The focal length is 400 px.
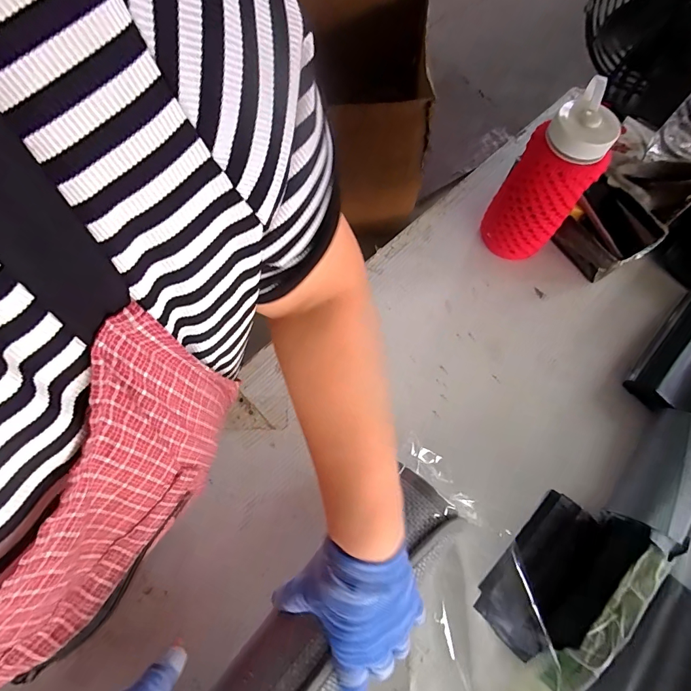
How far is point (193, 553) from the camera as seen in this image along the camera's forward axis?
44.4cm

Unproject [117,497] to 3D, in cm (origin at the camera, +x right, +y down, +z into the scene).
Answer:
(-11.7, 7.8, 20.5)

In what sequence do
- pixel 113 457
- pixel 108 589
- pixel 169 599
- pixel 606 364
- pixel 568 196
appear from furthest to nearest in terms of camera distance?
pixel 606 364 > pixel 568 196 > pixel 169 599 > pixel 108 589 > pixel 113 457

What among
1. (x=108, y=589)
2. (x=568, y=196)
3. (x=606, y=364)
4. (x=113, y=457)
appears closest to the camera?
(x=113, y=457)

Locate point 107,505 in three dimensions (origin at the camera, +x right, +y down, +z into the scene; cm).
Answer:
(-12.1, 8.1, 20.3)

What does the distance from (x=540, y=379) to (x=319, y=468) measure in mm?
367

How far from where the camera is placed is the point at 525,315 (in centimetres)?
57.6

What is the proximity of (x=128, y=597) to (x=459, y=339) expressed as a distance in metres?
0.493

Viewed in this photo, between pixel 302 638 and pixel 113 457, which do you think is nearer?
pixel 113 457

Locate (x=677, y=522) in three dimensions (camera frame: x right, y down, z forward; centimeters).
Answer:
(36.7, 19.5, 44.0)

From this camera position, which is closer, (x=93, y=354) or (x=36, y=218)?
(x=36, y=218)

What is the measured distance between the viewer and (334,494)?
11.75 inches

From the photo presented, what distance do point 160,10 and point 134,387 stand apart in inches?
5.66

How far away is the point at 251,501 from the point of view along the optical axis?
471 millimetres

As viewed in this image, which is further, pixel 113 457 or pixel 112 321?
pixel 113 457

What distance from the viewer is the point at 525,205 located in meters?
0.505

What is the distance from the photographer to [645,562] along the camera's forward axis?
1.463ft

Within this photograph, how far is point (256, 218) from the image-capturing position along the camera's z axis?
0.592 feet

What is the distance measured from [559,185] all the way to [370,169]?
3.151 ft

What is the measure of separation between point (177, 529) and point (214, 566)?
5.9cm

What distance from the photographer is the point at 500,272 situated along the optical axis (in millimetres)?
597

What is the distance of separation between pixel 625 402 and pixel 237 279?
54.9cm

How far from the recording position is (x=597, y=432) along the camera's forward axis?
521 millimetres
